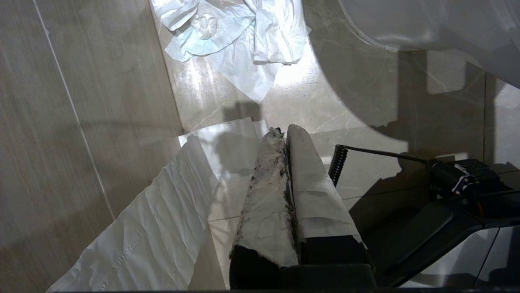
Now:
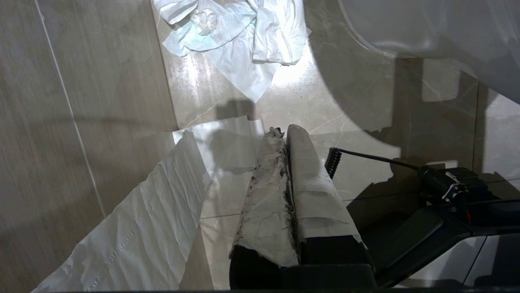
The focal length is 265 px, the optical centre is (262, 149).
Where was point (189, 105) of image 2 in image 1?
[193, 109]
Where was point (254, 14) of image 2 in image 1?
[253, 16]
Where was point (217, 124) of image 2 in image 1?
[222, 127]
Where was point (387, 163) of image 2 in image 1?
[395, 158]
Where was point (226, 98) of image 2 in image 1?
[229, 100]
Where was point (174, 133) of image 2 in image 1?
[179, 138]
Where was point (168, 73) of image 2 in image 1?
[172, 78]
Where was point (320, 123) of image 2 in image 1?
[325, 121]
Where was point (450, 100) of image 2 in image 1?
[457, 90]
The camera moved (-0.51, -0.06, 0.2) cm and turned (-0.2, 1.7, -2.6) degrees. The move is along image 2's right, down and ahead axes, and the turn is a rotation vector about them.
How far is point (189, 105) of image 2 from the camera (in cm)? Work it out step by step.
In image 1: (193, 109)
Lens distortion: small
Without the rotation = (193, 109) rotated by (0.2, -1.7, 2.6) degrees = (186, 104)
Shift in x = 186 − 189 = -3 px, too small to triangulate
Depth by eye ≈ 58.4 cm
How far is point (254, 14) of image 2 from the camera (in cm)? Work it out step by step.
In image 1: (253, 16)
Lens distortion: small
Without the rotation = (253, 16) rotated by (0.2, -1.7, 2.6) degrees = (251, 14)
Shift in x = 251 − 254 = -3 px, too small to triangulate
Depth by eye ≈ 51.3 cm
